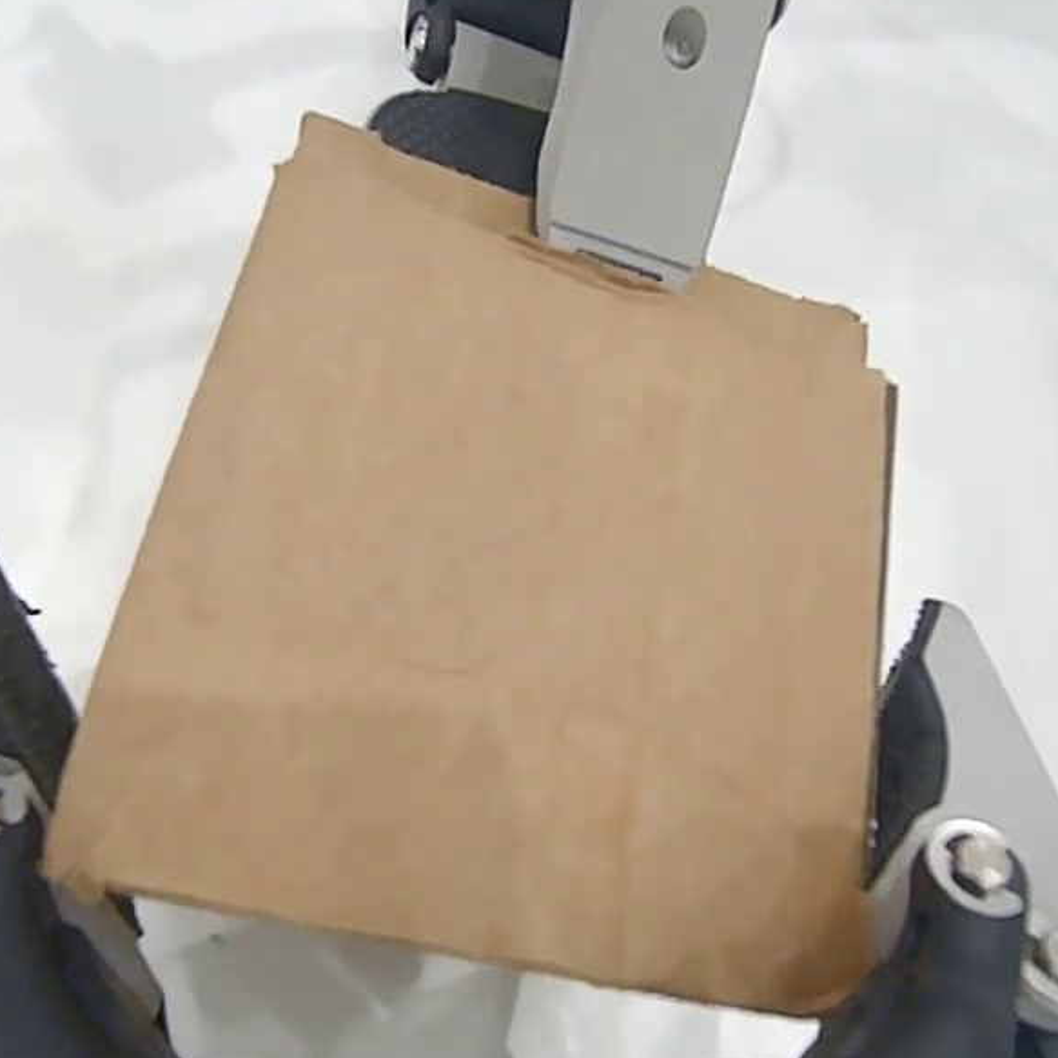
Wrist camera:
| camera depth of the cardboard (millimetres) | 90 |
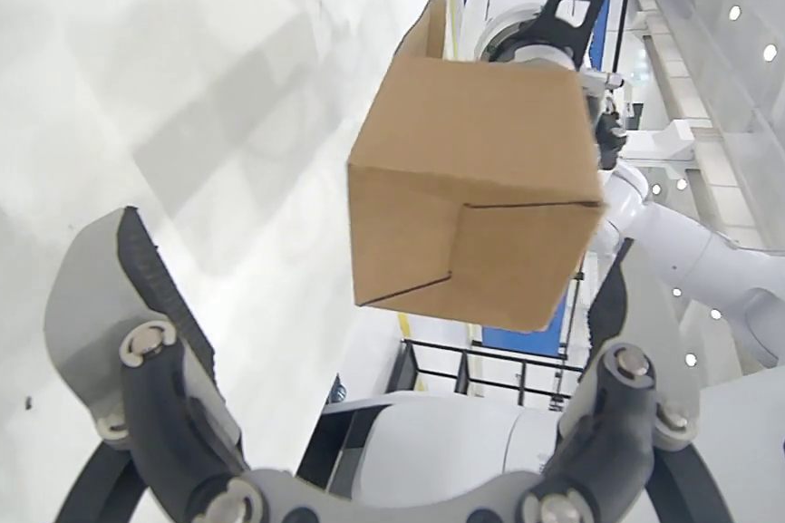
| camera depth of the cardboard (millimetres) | 133 |
